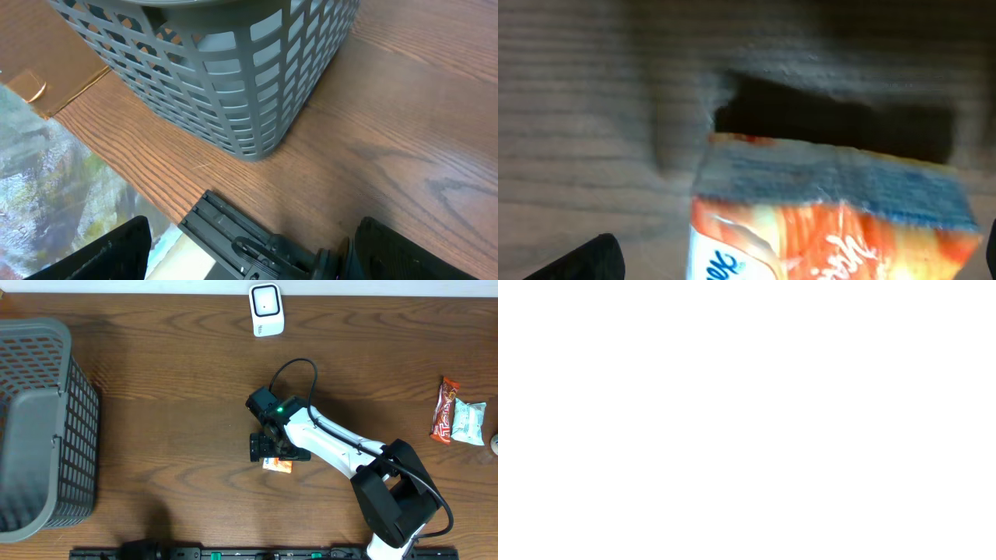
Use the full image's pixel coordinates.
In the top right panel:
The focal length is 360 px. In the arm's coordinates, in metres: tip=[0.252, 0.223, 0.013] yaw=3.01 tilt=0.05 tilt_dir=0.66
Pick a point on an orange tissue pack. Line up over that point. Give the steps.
Orange tissue pack: at (826, 240)
Spot straight below the gripper: (795, 259)
Gap right in the picture: about 0.007 m
Gap up in the picture: about 0.012 m
Picture right, in the arm's axes = (cos(yaw), sin(yaw)) = (cos(3.01), sin(3.01)) = (-0.991, 0.131)
Picture up, in the arm's axes = (-sin(yaw), cos(yaw)) = (-0.131, -0.991)
Move = gap right * picture right + gap up * picture up = 0.007 * (-0.991, 0.131) + 0.012 * (-0.131, -0.991) = (-0.009, -0.011) m
Target = tip + move = (0.252, 0.223) + (-0.009, -0.011) = (0.243, 0.212) m
Distance to move = sqrt((-0.009)^2 + (-0.011)^2) = 0.014 m
Already lined up (within 0.02 m)? 0.014 < 0.02, so yes
